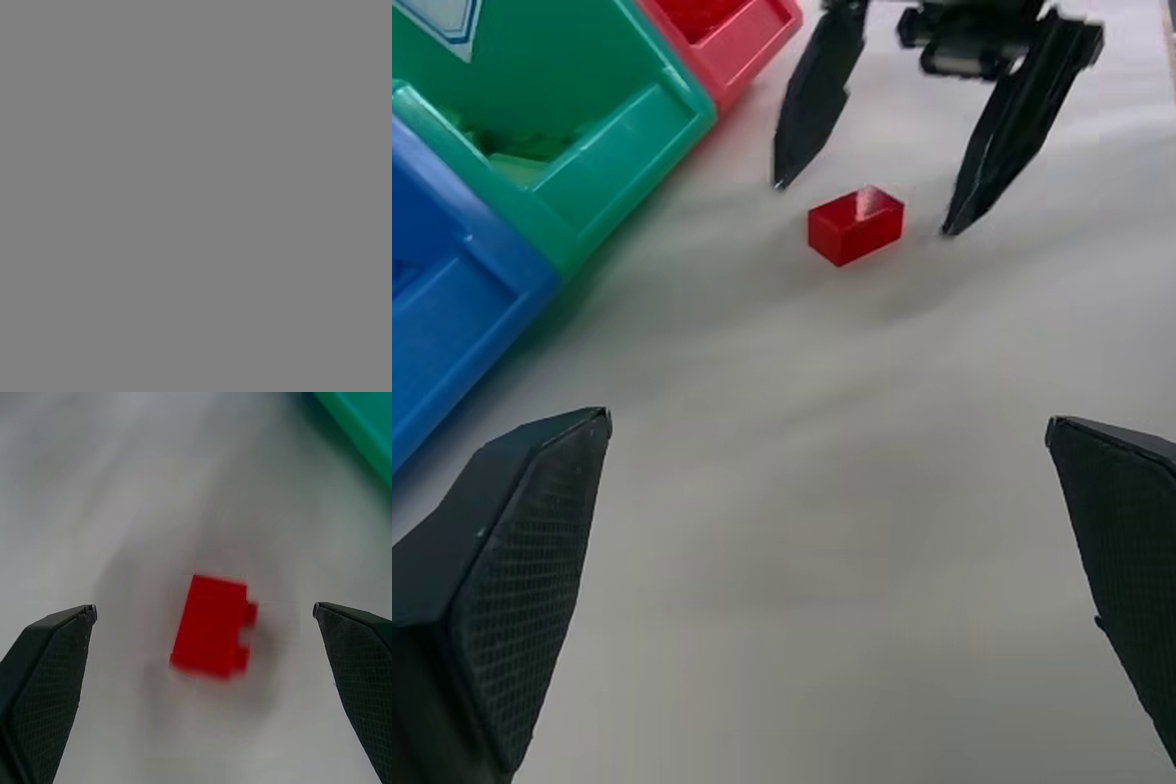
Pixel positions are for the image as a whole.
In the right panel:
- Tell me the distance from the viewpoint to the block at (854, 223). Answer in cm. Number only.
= 23.1
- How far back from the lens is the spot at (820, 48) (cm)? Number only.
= 23.6
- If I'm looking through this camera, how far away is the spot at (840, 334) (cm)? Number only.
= 21.5
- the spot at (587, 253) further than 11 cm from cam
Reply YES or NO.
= YES
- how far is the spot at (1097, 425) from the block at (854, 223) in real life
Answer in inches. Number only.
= 6.0
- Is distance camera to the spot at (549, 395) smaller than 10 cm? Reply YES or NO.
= NO
